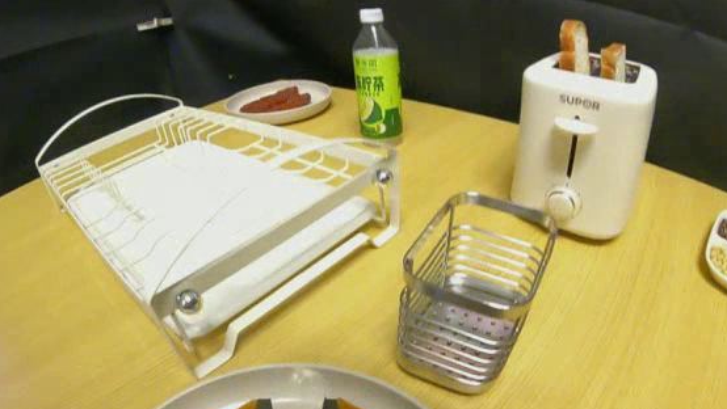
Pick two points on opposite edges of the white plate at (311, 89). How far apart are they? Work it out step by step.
Physical size ≈ 19.8 cm
Edge pixels: (224, 107), (329, 97)
Apparent size = sqrt((329 - 224)^2 + (107 - 97)^2) = 105 px
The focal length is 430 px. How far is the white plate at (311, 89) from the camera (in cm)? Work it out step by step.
Distance from the camera = focal length * physical size / apparent size = 430 * 19.8 / 105 = 81.1 cm
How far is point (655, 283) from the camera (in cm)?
28.9
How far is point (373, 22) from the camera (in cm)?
46.9
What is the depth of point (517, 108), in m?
0.642
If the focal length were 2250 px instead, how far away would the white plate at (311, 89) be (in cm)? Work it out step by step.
Distance from the camera = focal length * physical size / apparent size = 2250 * 19.8 / 105 = 424.3 cm
